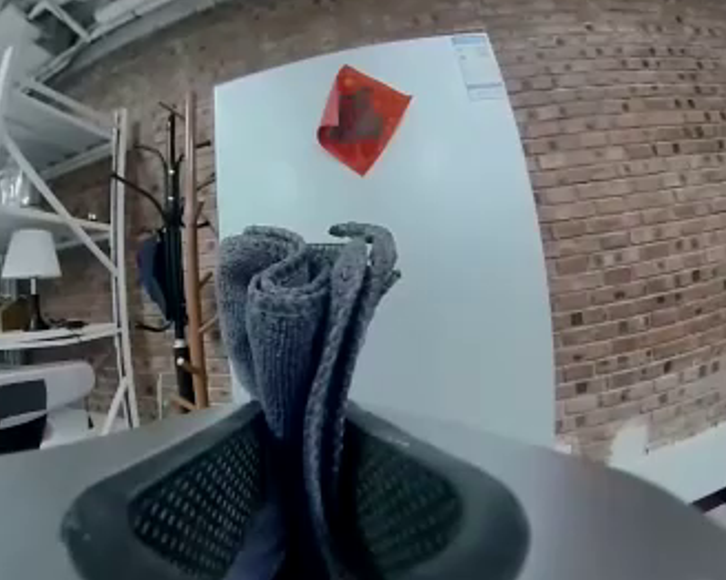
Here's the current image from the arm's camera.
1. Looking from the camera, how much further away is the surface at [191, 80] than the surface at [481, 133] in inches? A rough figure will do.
27 inches.
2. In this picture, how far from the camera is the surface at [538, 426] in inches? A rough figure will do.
20 inches.
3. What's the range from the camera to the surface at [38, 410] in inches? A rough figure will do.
6 inches.
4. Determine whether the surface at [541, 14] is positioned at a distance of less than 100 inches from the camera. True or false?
True.
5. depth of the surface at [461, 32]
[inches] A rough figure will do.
42 inches.
